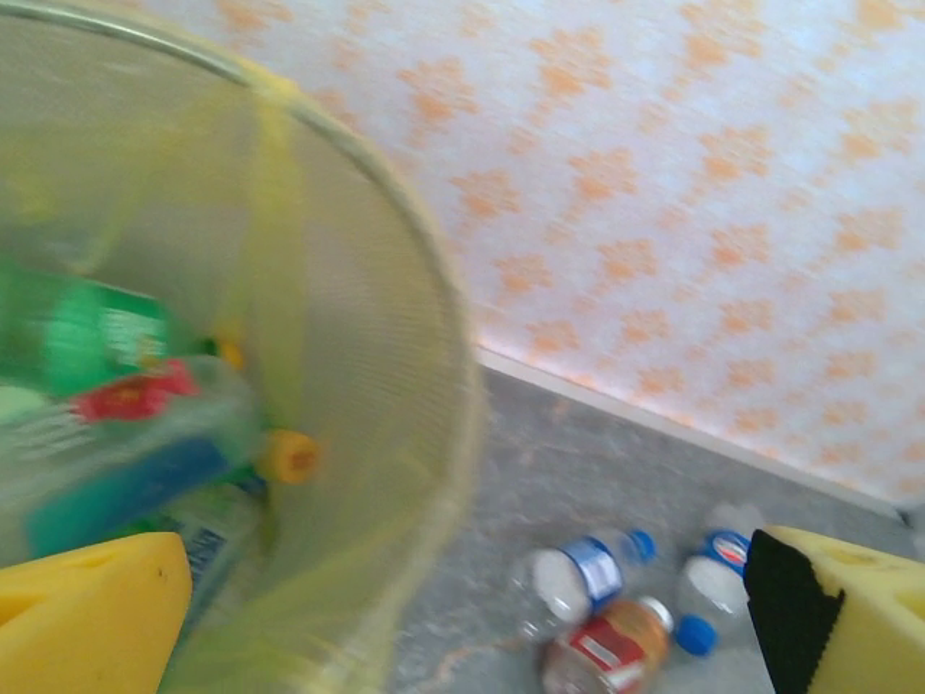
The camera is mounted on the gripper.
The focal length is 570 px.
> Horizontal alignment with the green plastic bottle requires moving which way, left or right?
left
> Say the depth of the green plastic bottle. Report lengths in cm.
28.9 cm
